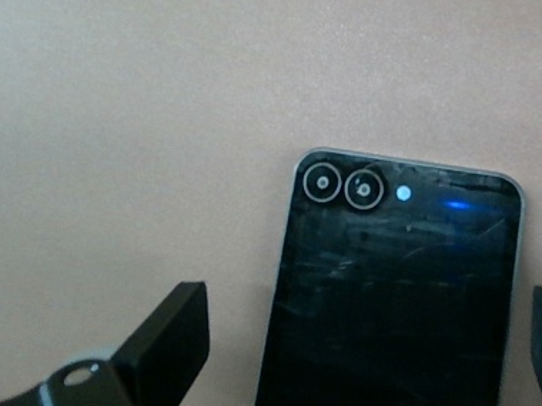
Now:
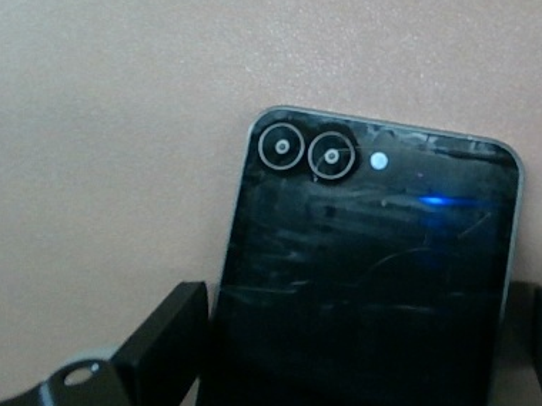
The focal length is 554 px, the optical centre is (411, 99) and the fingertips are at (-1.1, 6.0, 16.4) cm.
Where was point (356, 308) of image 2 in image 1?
[387, 318]
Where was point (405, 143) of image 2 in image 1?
[425, 177]
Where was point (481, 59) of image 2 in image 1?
[488, 102]
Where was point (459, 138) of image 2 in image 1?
[471, 173]
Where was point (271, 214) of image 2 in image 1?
[315, 239]
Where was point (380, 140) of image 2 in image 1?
[404, 175]
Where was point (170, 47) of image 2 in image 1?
[222, 96]
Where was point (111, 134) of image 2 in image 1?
[172, 170]
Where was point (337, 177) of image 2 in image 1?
[369, 207]
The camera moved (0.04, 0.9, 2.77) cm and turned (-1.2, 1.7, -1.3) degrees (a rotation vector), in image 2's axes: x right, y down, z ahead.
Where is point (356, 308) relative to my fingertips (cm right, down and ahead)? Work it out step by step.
In image 1: (387, 318)
Lens distortion: small
Corrected for the turn = (387, 318) rotated by (1.2, -1.7, 1.3) degrees = (366, 304)
Parallax in x = 366 − 356 = 10 px
Pixels from centre = 366 − 411 = -45 px
Depth = (focal length × move right − pixels from centre × move ahead) ÷ parallax = (554 × 0.04 − (-45) × 2.77) ÷ 10 = (22.16 − (-124.65)) ÷ 10 = 146.81 ÷ 10 = 14.7 cm
Right of the camera = (x − centre x) × depth ÷ focal length = (356 − 411) × 14.7 ÷ 554 = -1.5 cm
Down from the camera = (y − centre y) × depth ÷ focal length = (308 − 99) × 14.7 ÷ 554 = 5.5 cm
From the fingertips = (right, down, depth) − fingertips = (-1.5, 5.5, 14.7) − (-1.1, 6.0, 16.4) = (-0.4, -0.5, -1.7) cm
If I closed now, would that point be between the fingertips? yes
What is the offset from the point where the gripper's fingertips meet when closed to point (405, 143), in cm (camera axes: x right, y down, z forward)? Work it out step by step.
In image 1: (425, 177)
Lens distortion: small
Corrected for the turn = (425, 177) rotated by (1.2, -1.7, 1.3) degrees = (407, 165)
Parallax in y = 165 − 143 = 22 px
Pixels from centre = 165 − 99 = 66 px
Depth = (focal length × move down − pixels from centre × move ahead) ÷ parallax = (554 × 0.9 − 66 × 2.77) ÷ 22 = (498.6 − 182.82) ÷ 22 = 315.78 ÷ 22 = 14.4 cm
Right of the camera = (x − centre x) × depth ÷ focal length = (405 − 411) × 14.4 ÷ 554 = -0.2 cm
Down from the camera = (y − centre y) × depth ÷ focal length = (143 − 99) × 14.4 ÷ 554 = 1.1 cm
From the fingertips = (right, down, depth) − fingertips = (-0.2, 1.1, 14.4) − (-1.1, 6.0, 16.4) = (0.9, -4.9, -2.0) cm
If I closed now, would that point be between the fingertips? no
